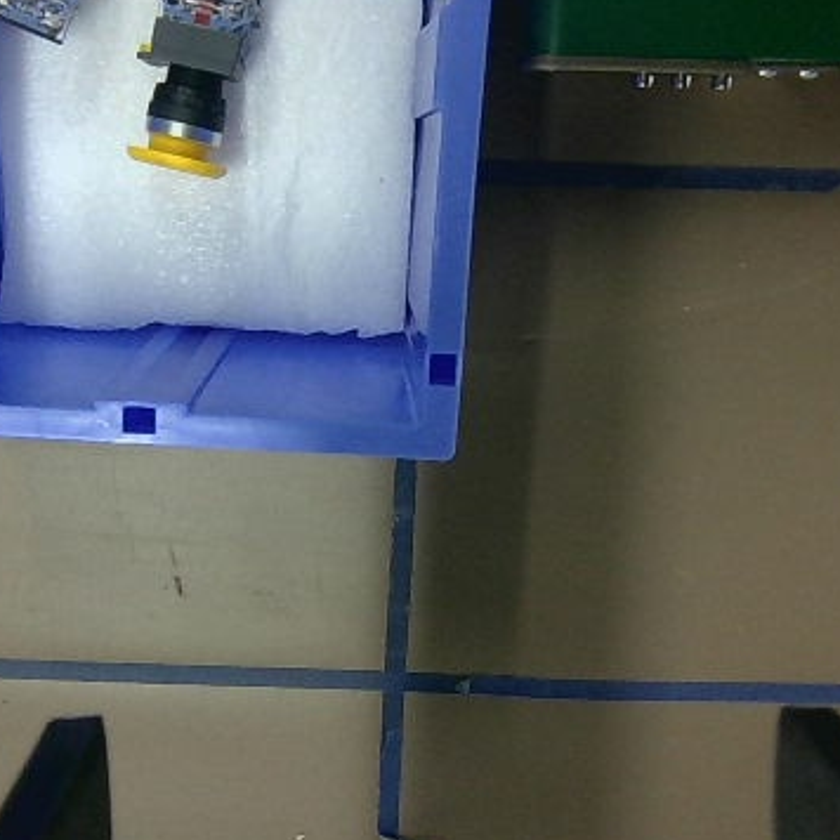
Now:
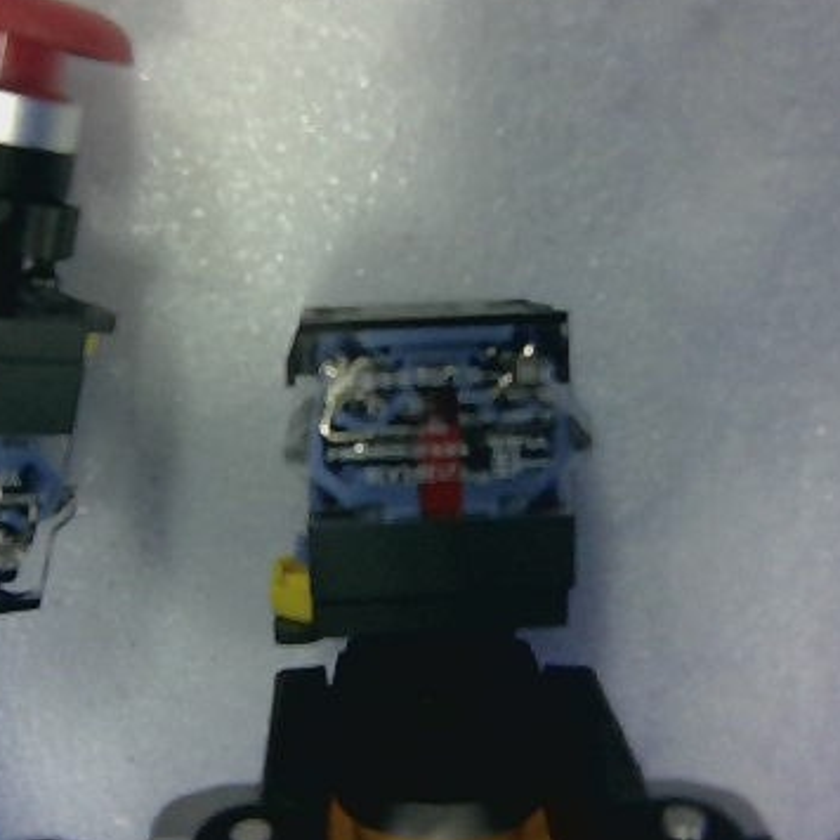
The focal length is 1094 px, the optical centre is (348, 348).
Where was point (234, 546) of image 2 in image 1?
[139, 62]
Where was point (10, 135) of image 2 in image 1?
out of view
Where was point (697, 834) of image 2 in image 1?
on the gripper
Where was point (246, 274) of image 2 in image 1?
out of view
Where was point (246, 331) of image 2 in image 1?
out of view
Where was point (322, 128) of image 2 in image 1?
out of view
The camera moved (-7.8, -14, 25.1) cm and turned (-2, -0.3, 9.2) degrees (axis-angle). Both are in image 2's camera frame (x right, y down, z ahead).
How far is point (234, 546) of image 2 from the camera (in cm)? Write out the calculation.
Same point in image 1: (139, 62)
Lens distortion: small
With the camera's turn undone = (139, 62) rotated by (2, 0.3, -9.2) degrees = (97, 58)
Disparity in y = 58 - 546 = -488 px
Pixels from centre = 58 - 348 = -290 px
Depth = (focal length * move down - pixels from centre * move ahead) / disparity = (1094 * (-14) - (-290) * 25.1) / (-488) = (-15316 - (-7279)) / (-488) = -8037 / (-488) = 16.5 cm
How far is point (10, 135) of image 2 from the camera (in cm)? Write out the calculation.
Same point in image 1: out of view, so can't triangulate
Depth ~ 12.4 cm
